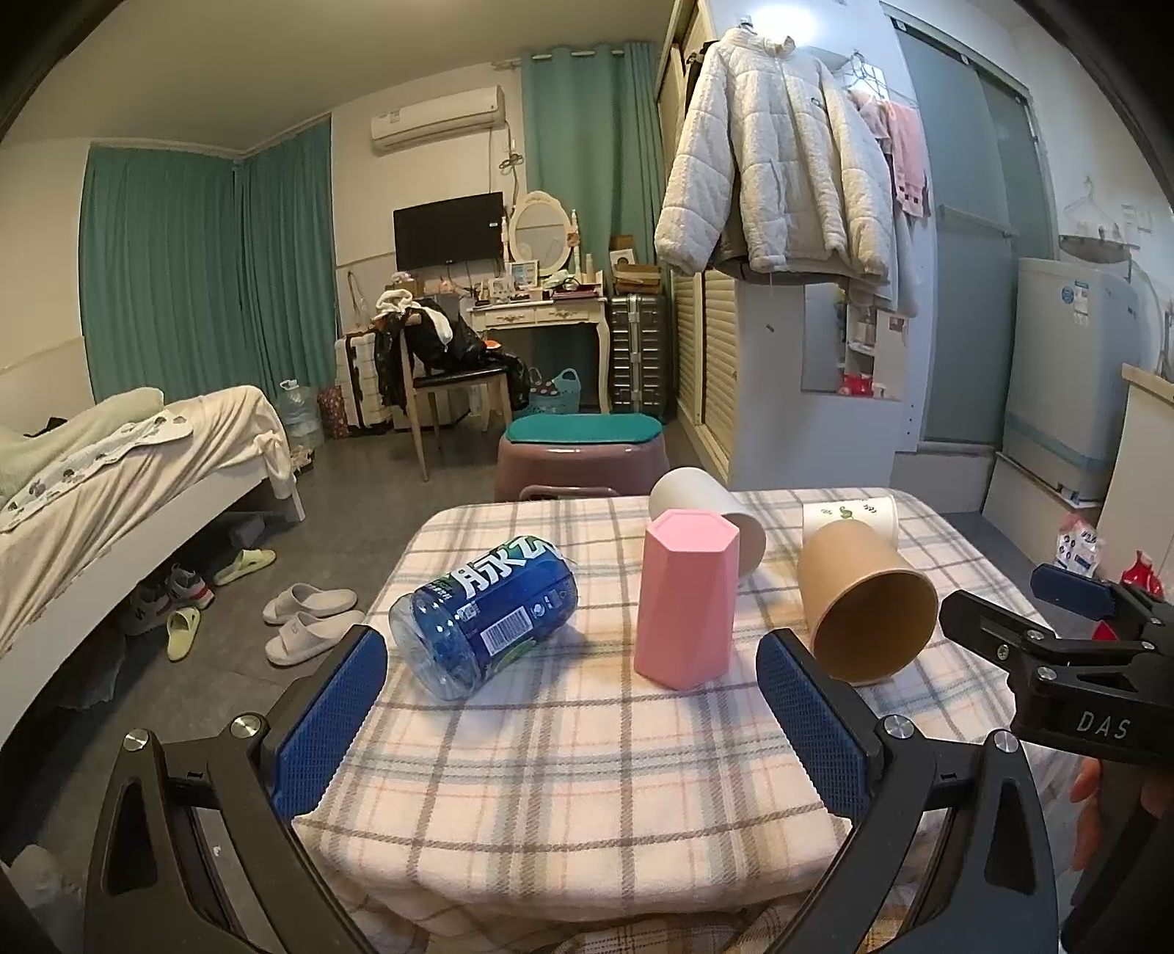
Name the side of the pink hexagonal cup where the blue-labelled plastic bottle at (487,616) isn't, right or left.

right

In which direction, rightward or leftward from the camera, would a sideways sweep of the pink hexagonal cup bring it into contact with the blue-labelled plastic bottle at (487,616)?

leftward

